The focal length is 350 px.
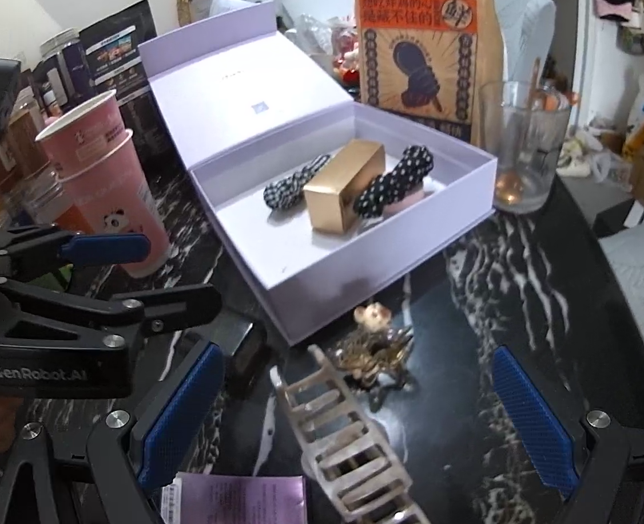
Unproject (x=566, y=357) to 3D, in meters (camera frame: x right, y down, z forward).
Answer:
(0.160, 0.067, 0.187)

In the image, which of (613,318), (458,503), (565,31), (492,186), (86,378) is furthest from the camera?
(565,31)

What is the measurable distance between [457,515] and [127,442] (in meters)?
0.165

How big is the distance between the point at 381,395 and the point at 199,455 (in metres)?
0.126

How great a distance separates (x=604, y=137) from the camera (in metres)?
1.437

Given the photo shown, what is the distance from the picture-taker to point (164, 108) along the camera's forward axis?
394mm

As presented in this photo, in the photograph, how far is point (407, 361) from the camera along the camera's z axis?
219 mm

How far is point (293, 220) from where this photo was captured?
34.3 centimetres

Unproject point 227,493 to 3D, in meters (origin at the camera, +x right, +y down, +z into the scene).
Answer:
(-0.056, 0.128, 0.161)

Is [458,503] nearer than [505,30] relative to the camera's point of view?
Yes

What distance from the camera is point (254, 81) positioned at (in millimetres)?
417

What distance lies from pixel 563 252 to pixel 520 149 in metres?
0.096

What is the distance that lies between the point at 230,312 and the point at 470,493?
7.39 inches

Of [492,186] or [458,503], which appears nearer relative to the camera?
[458,503]

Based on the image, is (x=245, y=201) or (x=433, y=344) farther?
(x=245, y=201)

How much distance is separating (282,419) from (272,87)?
385mm

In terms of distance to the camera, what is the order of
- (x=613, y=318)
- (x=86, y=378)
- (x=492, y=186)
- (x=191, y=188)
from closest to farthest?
(x=86, y=378) < (x=613, y=318) < (x=492, y=186) < (x=191, y=188)

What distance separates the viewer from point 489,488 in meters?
0.148

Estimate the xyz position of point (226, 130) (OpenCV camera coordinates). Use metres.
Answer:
(-0.114, -0.149, 0.378)

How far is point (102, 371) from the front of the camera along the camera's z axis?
87 mm

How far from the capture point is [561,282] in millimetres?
230

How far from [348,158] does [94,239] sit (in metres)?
0.232

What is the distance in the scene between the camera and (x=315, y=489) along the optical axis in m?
0.171
